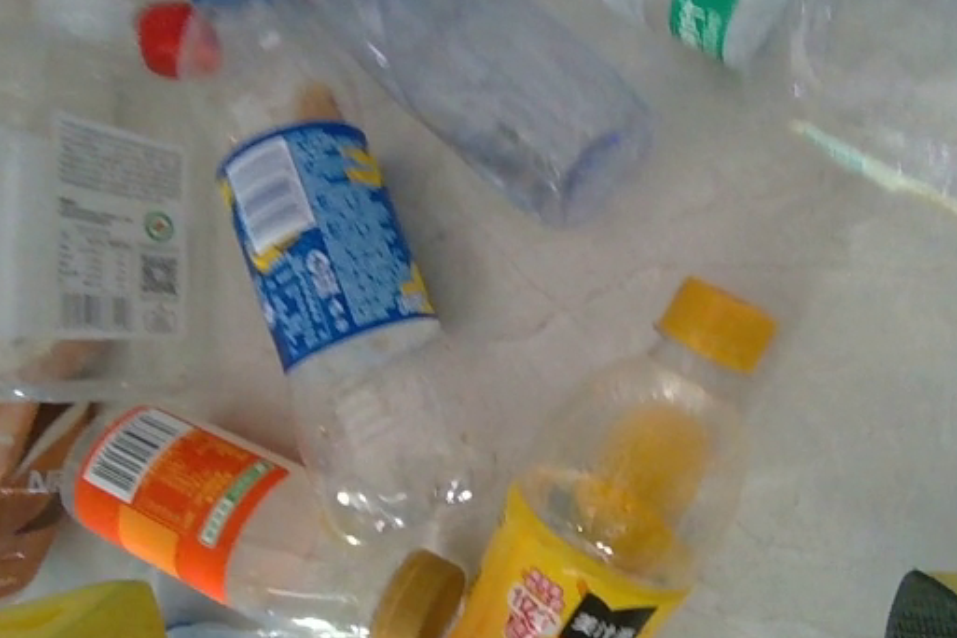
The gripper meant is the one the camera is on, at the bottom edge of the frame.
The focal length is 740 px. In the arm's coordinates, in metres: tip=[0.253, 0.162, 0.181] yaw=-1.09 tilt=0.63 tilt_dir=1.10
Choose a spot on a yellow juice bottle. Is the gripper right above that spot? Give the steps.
Yellow juice bottle: pixel (627, 485)
Going straight down, the gripper lands at: (706, 467)
Gap right in the image ≈ -0.018 m
Gap up in the image ≈ -0.003 m
Image right, in the arm's axes = (cos(yaw), sin(yaw)) = (cos(-1.09), sin(-1.09)) = (0.462, -0.887)
Image up, in the arm's axes = (-sin(yaw), cos(yaw)) = (0.887, 0.462)
Move = gap right × image right + gap up × image up = -0.018 × (0.462, -0.887) + (-0.003) × (0.887, 0.462) = (-0.011, 0.015) m
Target = tip + move = (0.253, 0.162) + (-0.011, 0.015) = (0.242, 0.177) m
Length of the move = √((-0.011)² + 0.015²) = 0.019 m
Lined up (within 0.02 m)? 0.019 < 0.02, so yes
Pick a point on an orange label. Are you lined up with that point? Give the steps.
Orange label: pixel (168, 489)
Going straight down, the gripper lands at: (706, 467)
Gap right in the image ≈ -0.188 m
Gap up in the image ≈ -0.012 m
Image right, in the arm's axes = (cos(yaw), sin(yaw)) = (cos(-1.09), sin(-1.09)) = (0.462, -0.887)
Image up, in the arm's axes = (-sin(yaw), cos(yaw)) = (0.887, 0.462)
Move = gap right × image right + gap up × image up = -0.188 × (0.462, -0.887) + (-0.012) × (0.887, 0.462) = (-0.098, 0.161) m
Target = tip + move = (0.253, 0.162) + (-0.098, 0.161) = (0.155, 0.323) m
Length of the move = √((-0.098)² + 0.161²) = 0.188 m
Lined up (within 0.02 m)? 0.188 ≥ 0.02, so no
